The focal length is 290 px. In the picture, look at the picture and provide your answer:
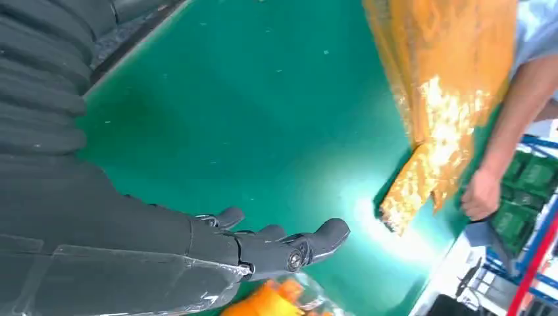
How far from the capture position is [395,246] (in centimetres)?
52.7

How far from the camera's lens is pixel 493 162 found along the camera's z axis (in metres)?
0.663

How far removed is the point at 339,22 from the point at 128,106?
202 millimetres

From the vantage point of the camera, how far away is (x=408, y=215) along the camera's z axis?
1.624 ft

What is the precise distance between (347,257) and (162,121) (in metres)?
0.340

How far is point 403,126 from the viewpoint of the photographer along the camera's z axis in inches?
16.04

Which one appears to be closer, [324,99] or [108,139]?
[108,139]

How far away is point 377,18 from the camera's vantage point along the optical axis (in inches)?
11.72

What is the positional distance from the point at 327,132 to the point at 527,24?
24.14 inches

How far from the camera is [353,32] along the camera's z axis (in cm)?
28.5

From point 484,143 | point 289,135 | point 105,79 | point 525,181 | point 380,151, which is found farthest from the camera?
point 525,181

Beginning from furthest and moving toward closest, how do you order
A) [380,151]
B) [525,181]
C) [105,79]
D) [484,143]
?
[525,181] > [484,143] > [380,151] > [105,79]

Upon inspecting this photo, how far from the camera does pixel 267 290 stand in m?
0.269

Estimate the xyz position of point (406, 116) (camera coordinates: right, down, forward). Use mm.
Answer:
(179, -60, 399)

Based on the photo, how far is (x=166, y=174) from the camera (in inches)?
8.24

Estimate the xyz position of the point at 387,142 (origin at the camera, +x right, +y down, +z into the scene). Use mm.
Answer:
(150, -24, 393)

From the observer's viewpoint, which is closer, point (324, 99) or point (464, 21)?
point (324, 99)

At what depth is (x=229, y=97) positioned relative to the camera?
222 mm

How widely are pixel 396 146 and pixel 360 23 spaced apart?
192 mm

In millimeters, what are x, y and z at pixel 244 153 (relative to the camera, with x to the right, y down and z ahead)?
(-30, -6, 247)

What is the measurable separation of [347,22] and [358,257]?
340 millimetres

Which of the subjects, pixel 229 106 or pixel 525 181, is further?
pixel 525 181

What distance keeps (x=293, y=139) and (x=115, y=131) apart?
0.154 m
